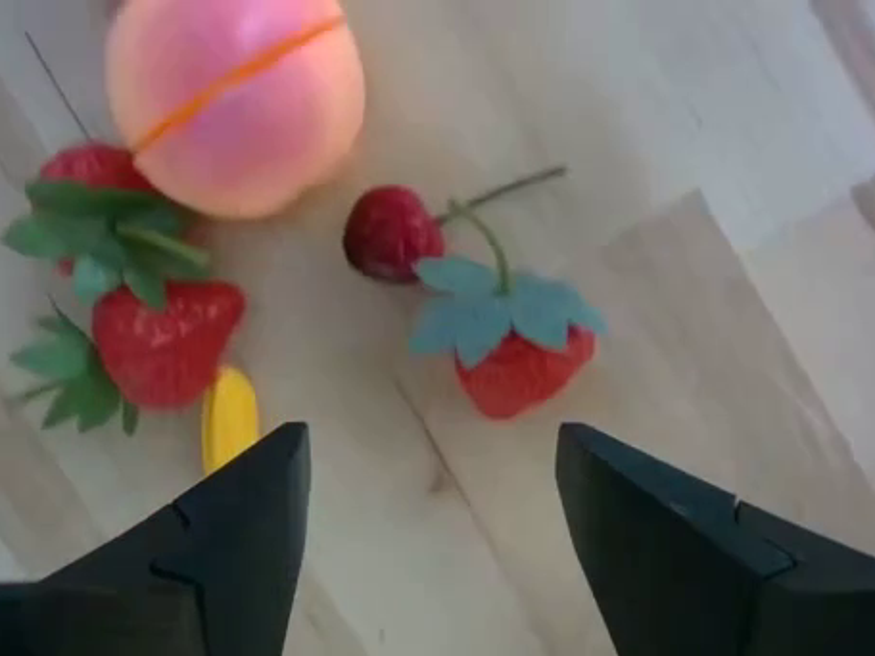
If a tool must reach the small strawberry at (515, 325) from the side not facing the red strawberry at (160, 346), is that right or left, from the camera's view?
right
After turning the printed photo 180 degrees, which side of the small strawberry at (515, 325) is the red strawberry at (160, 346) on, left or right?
right
